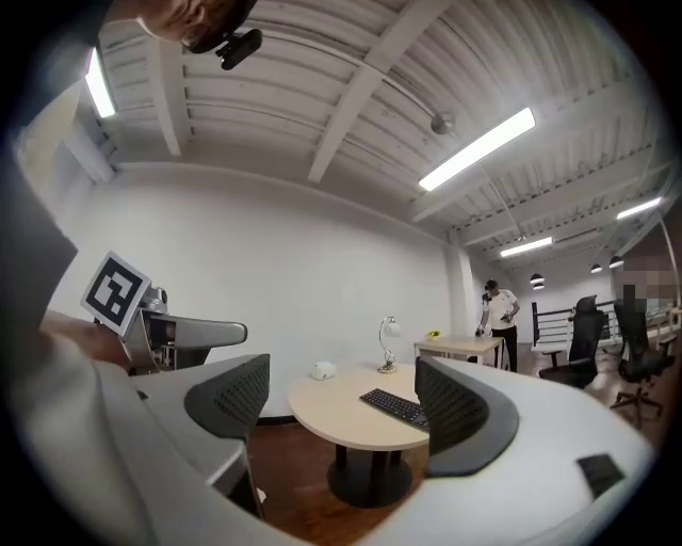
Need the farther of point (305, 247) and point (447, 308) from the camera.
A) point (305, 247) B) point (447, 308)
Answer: B
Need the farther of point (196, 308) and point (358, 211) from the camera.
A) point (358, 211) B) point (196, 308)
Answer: A
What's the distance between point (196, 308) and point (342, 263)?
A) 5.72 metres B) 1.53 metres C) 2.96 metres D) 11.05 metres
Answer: B
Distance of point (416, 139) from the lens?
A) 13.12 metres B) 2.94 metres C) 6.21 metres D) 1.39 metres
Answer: D
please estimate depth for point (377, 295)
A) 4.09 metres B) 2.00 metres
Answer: B
